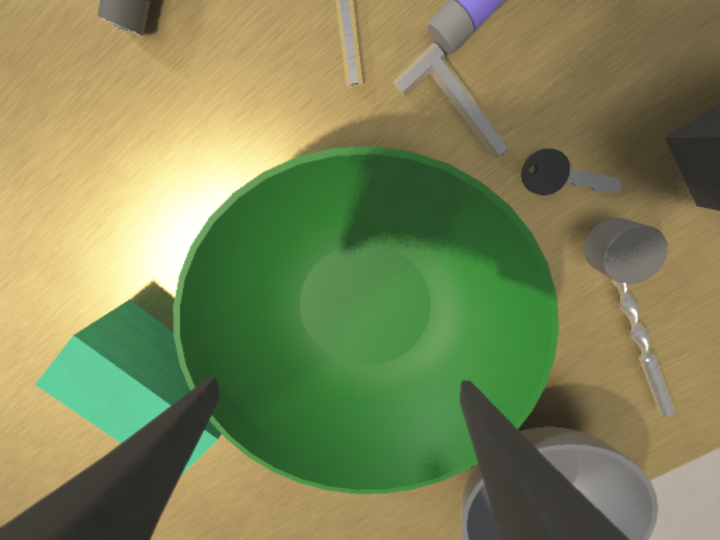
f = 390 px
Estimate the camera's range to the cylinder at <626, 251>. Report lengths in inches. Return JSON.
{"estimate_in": 7.6}
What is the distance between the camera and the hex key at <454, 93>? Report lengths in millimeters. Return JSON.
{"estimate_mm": 187}
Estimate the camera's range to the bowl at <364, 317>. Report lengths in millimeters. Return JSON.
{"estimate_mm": 228}
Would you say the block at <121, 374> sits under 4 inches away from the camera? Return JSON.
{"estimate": false}
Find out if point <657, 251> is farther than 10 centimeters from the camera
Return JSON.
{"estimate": true}
